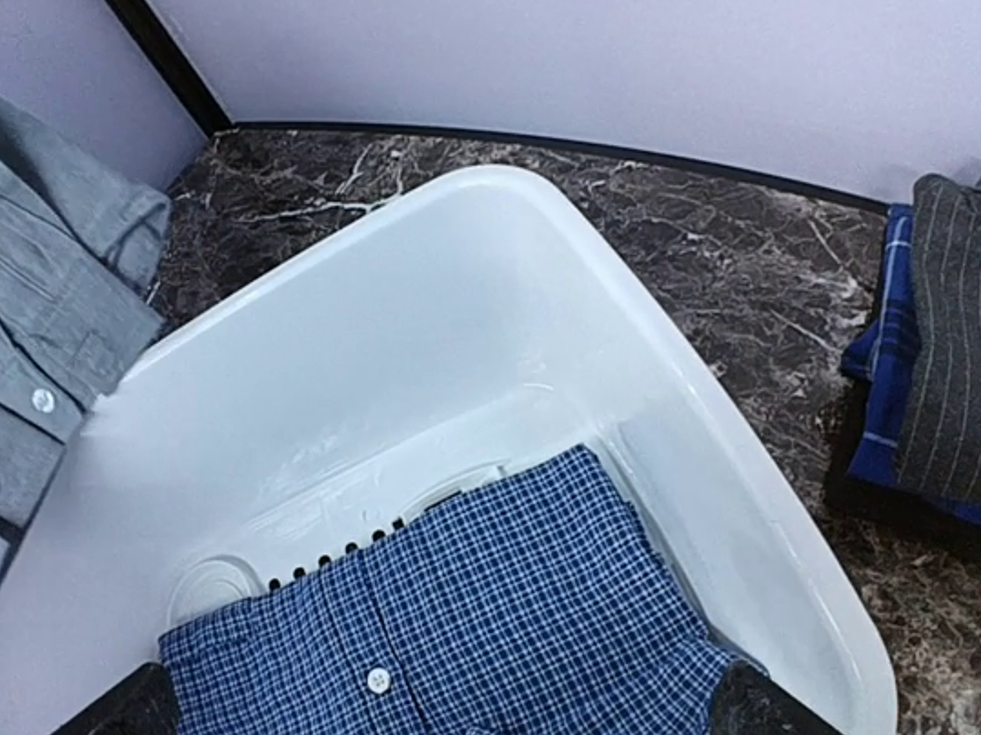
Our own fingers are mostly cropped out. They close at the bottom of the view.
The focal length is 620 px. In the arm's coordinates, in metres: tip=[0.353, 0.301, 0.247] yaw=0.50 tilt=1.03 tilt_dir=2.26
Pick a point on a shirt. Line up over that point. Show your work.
Shirt: pixel (505, 657)
Going straight down, the gripper lands at: (571, 719)
Offset right in the picture: about -0.031 m
Offset up in the picture: about 0.032 m
Picture right, in the arm's axes = (cos(yaw), sin(yaw)) = (cos(0.50), sin(0.50)) = (0.878, 0.479)
Picture up, in the arm's axes = (-sin(yaw), cos(yaw)) = (-0.479, 0.878)
Move = offset right * picture right + offset up * picture up = -0.031 * (0.878, 0.479) + 0.032 * (-0.479, 0.878) = (-0.043, 0.013) m
New position = tip + move = (0.353, 0.301) + (-0.043, 0.013) = (0.310, 0.314) m
Length of the move = sqrt((-0.043)^2 + 0.013^2) = 0.045 m
Already lined up (within 0.02 m)? 0.045 >= 0.02, so no
